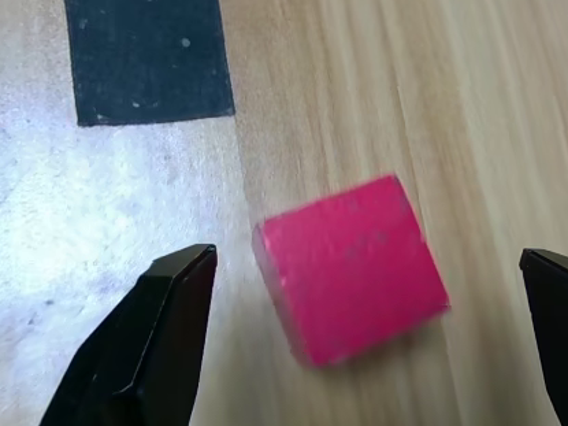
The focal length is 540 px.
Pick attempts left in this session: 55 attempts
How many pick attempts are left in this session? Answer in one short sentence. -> There are 55 attempts left.
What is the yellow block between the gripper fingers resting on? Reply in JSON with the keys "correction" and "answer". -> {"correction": "The block is pinkish red, not yellow.", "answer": "It is resting on a light surface with a wood grain."}
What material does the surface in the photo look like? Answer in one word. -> Wood
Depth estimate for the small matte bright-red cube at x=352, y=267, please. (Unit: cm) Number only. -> 13
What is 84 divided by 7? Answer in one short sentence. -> 84 divided by 7 is 12.
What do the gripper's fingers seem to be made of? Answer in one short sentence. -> They seem to be made of black plastic.
